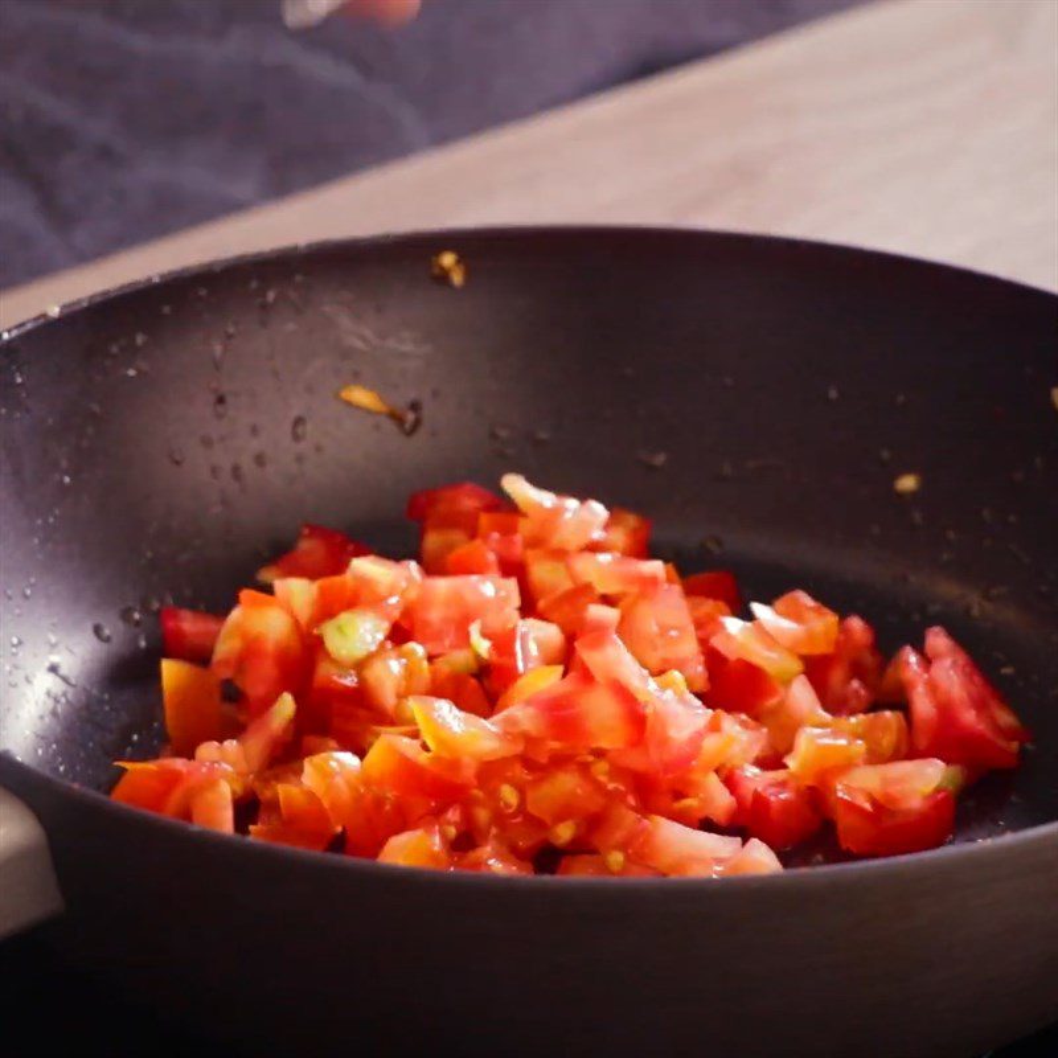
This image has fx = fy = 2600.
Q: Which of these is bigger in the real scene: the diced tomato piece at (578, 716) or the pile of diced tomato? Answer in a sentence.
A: I think the pile of diced tomato.
